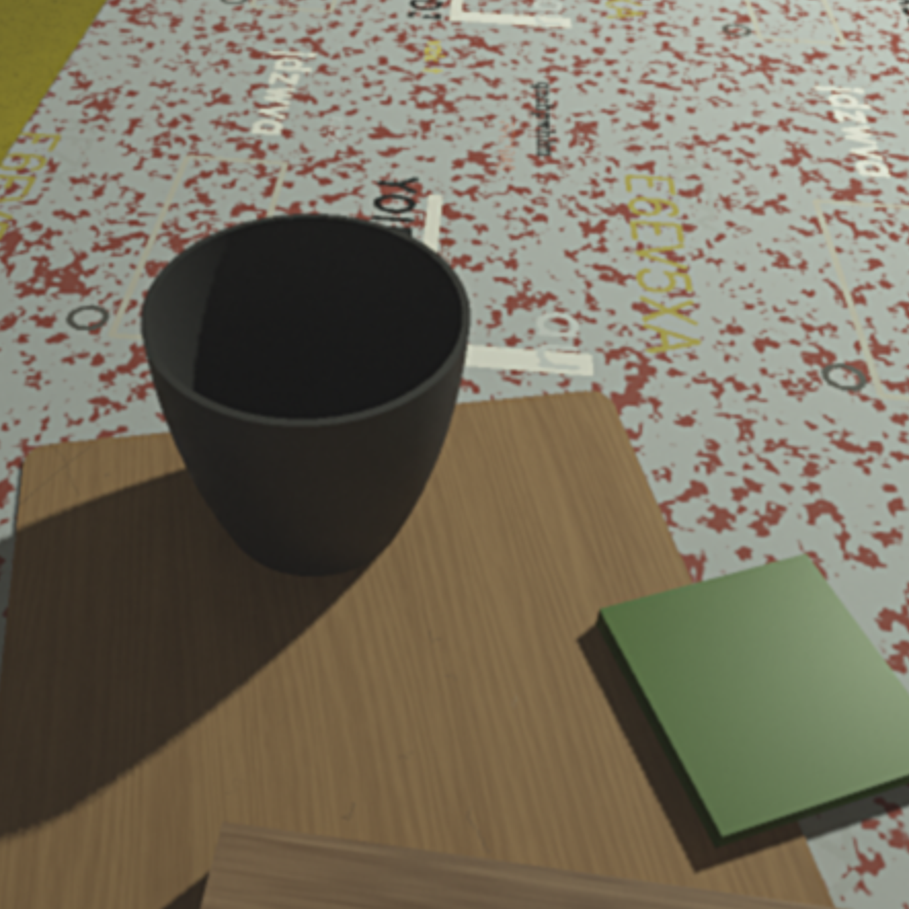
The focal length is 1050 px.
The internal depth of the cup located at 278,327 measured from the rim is 8.6 centimeters.
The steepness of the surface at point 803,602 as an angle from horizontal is 0 deg.
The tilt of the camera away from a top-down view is 43 deg.
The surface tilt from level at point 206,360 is 80 deg.
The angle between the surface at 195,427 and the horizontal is 87 deg.
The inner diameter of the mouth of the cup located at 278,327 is 9.4 centimeters.
